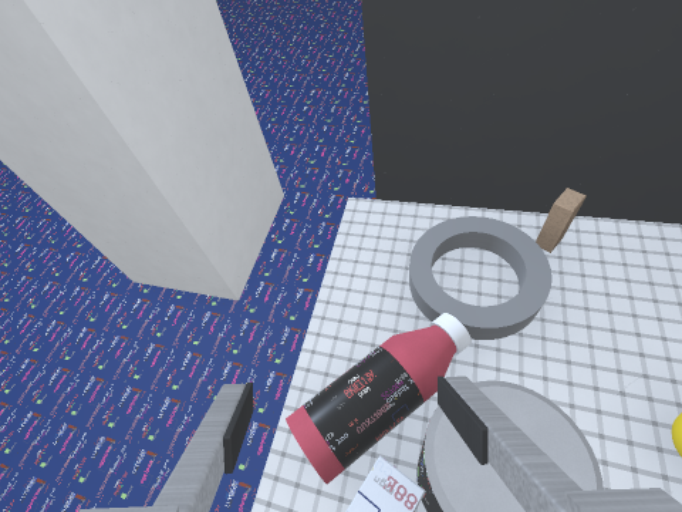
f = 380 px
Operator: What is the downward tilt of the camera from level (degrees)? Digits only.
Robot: 54
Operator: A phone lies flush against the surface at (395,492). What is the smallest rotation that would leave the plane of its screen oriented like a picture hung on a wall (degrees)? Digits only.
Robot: 90
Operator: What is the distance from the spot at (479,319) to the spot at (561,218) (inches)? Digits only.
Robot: 4
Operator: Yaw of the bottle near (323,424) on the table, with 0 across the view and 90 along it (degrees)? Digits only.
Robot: 37
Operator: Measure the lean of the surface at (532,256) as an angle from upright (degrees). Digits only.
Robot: 89
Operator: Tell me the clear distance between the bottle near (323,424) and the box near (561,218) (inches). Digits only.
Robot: 5
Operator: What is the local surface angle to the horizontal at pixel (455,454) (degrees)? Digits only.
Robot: 0
